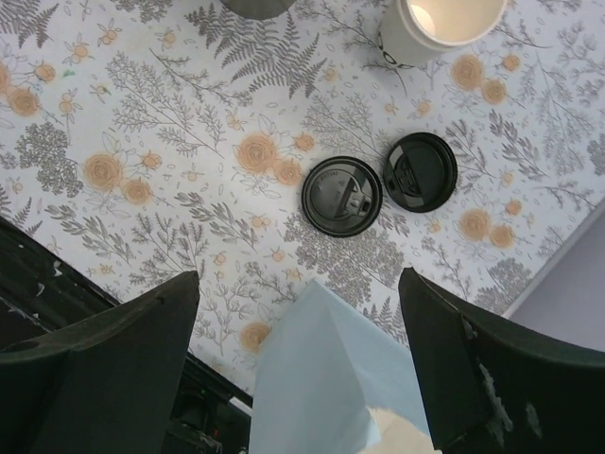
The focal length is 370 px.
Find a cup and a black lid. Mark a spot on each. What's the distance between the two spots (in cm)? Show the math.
Cup: pixel (421, 30), depth ≈ 30.2 cm
Black lid: pixel (341, 189), depth ≈ 43.3 cm
Gap across the image ≈ 12.7 cm
Depth gap = 43.3 - 30.2 = 13.1 cm
Distance = √(gap across the image² + depth gap²) = √(12.7² + 13.1²) = 18.2 cm
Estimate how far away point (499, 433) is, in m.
0.075
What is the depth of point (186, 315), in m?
0.133
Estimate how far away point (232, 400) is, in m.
0.458
